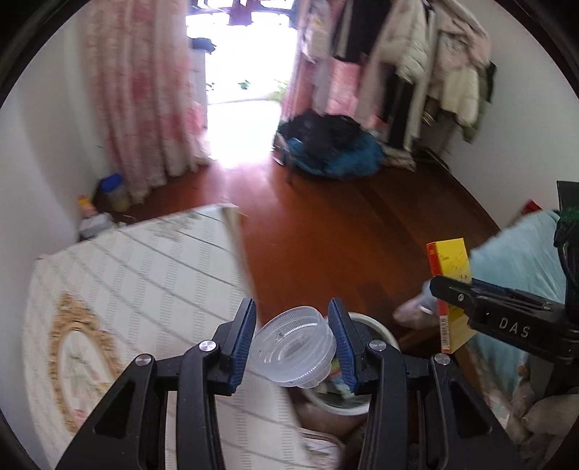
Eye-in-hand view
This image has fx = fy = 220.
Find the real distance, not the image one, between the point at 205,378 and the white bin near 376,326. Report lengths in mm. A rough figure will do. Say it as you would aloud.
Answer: Five hundred six millimetres
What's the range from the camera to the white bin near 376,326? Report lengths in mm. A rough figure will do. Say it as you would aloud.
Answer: Four hundred eighty-four millimetres
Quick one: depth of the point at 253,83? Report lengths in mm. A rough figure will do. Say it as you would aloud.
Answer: Two thousand ninety-three millimetres
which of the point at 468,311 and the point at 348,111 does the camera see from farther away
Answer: The point at 348,111
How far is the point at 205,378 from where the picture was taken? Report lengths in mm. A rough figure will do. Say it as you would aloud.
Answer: Sixty millimetres
